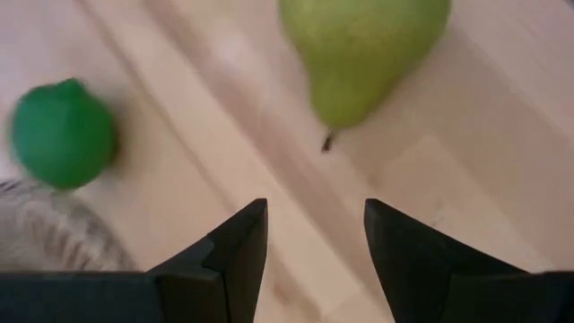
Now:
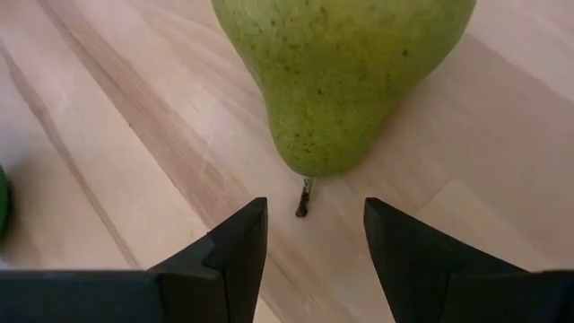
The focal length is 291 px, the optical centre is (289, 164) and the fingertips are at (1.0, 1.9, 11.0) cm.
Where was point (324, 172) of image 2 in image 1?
[342, 126]
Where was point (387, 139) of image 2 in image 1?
[388, 103]
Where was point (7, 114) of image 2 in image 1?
[105, 64]
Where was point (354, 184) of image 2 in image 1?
[362, 133]
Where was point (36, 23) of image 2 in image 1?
out of view
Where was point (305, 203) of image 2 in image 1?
[328, 143]
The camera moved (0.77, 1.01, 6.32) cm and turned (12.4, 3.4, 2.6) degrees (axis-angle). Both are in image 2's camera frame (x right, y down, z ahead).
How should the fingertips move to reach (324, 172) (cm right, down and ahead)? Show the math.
In image 1: (342, 126)
Lens distortion: small
With the camera's turn undone = (342, 126) rotated by (-12.4, -3.4, -2.6) degrees = (324, 187)
Parallax in y = 187 - 172 = 15 px
Pixels from centre = 187 - 164 = 23 px
Depth = (focal length × move down - pixels from centre × move ahead) / parallax = (291 × 1.01 - 23 × 6.32) / 15 = (293.91 - 145.36) / 15 = 148.55 / 15 = 9.9 cm
Right of the camera = (x - centre x) × depth / focal length = (324 - 289) × 9.9 / 291 = 1.2 cm
Down from the camera = (y - centre y) × depth / focal length = (172 - 164) × 9.9 / 291 = 0.3 cm
From the fingertips = (right, down, depth) - fingertips = (1.2, 0.3, 9.9) - (1.0, 1.9, 11.0) = (0.2, -1.6, -1.1) cm
Between the fingers? no
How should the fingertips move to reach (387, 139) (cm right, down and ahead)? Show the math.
In image 1: (388, 103)
Lens distortion: small
With the camera's turn undone = (388, 103) rotated by (-12.4, -3.4, -2.6) degrees = (366, 164)
Parallax in y = 164 - 139 = 25 px
Pixels from centre = 164 - 164 = 0 px
Depth = (focal length × move down - pixels from centre × move ahead) / parallax = (291 × 1.01 - 0 × 6.32) / 25 = (293.91 - 0) / 25 = 293.91 / 25 = 11.8 cm
Right of the camera = (x - centre x) × depth / focal length = (387 - 289) × 11.8 / 291 = 4.0 cm
Down from the camera = (y - centre y) × depth / focal length = (139 - 164) × 11.8 / 291 = -1.0 cm
From the fingertips = (right, down, depth) - fingertips = (4.0, -1.0, 11.8) - (1.0, 1.9, 11.0) = (3.0, -2.9, 0.8) cm
Between the fingers? no
